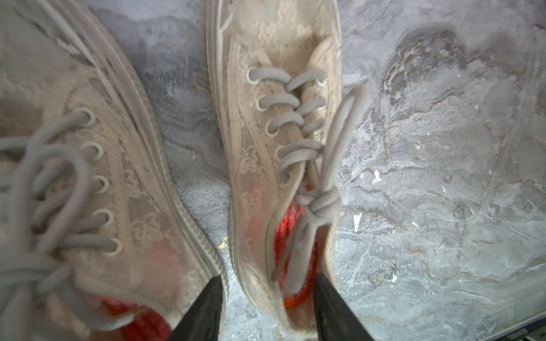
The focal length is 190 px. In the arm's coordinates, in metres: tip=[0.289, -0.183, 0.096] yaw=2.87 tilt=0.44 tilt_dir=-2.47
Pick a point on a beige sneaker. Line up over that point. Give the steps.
Beige sneaker: at (266, 118)
Spot straight below the gripper: (264, 274)
Gap right in the image ≈ 0.006 m
Gap up in the image ≈ 0.079 m
Image right, in the arm's axes = (cos(yaw), sin(yaw)) = (cos(2.87), sin(2.87)) = (-0.963, 0.268)
Image up, in the arm's axes = (-sin(yaw), cos(yaw)) = (-0.268, -0.963)
Move = gap right * image right + gap up * image up = 0.006 * (-0.963, 0.268) + 0.079 * (-0.268, -0.963) = (-0.027, -0.074) m
Goal = tip + move = (0.289, -0.183) + (-0.027, -0.074) = (0.262, -0.257) m
Length of the move = sqrt((-0.027)^2 + (-0.074)^2) = 0.079 m
Lined up already (within 0.02 m)? 0.079 >= 0.02, so no
